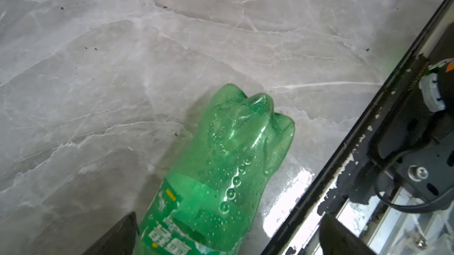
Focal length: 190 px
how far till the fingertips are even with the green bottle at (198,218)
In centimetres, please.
Still 0.5 centimetres.
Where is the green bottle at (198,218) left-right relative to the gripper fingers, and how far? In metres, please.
My estimate is 0.015 metres to the left.
